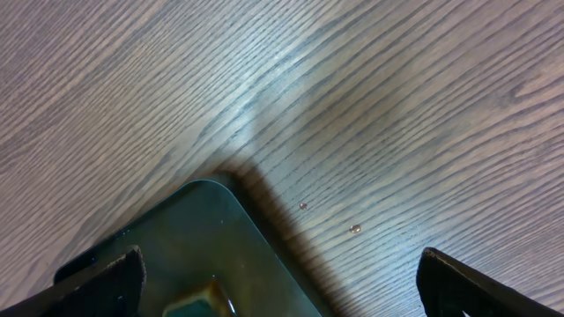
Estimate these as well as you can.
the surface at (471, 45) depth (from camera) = 200 millimetres
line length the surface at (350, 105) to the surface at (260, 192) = 102 millimetres
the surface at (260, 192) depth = 244 millimetres
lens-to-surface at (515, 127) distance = 211 millimetres
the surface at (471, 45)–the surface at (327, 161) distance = 132 millimetres
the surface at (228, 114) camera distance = 230 millimetres
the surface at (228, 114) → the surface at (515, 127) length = 218 millimetres
